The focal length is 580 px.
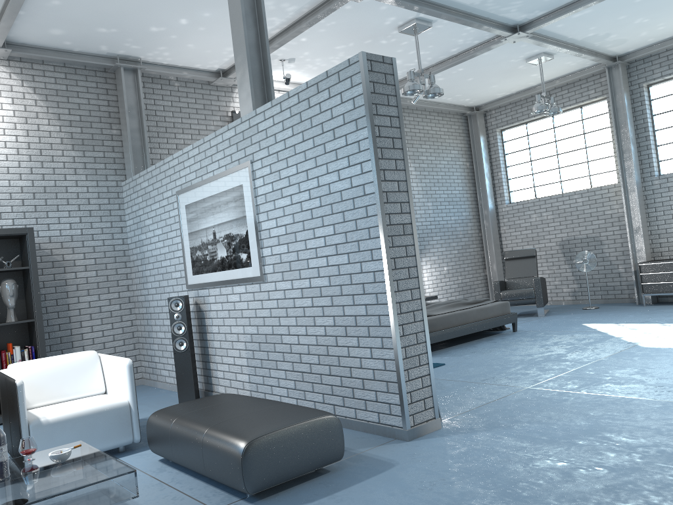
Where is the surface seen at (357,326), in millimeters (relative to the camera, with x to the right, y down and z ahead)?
(141, 505, 3978)

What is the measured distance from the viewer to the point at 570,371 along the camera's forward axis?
5.10 metres

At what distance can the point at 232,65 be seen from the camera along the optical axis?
25.5 feet

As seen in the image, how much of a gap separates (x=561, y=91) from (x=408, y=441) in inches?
340

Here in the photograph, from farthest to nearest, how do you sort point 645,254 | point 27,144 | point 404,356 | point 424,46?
point 645,254 > point 424,46 > point 27,144 > point 404,356

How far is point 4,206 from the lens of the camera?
6.39m

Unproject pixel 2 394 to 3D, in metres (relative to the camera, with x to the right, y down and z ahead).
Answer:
(-2.44, 1.04, 4.26)

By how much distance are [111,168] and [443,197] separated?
20.3 feet

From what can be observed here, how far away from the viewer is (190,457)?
3.34 meters

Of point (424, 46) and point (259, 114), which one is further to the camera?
point (424, 46)

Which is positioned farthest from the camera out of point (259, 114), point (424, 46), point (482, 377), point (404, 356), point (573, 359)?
point (424, 46)

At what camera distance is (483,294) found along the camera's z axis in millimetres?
11540

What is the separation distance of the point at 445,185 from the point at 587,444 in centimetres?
826

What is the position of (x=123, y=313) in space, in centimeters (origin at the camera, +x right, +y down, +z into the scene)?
(-259, 75, 708)

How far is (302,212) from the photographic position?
172 inches

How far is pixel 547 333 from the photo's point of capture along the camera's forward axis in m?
7.43

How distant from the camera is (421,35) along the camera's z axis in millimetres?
7528

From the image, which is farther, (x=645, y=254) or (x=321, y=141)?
(x=645, y=254)

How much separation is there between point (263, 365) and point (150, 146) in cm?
389

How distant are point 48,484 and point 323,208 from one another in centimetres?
237

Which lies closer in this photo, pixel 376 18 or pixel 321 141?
pixel 321 141

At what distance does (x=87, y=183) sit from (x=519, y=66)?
21.9ft

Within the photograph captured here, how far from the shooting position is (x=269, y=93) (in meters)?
5.02
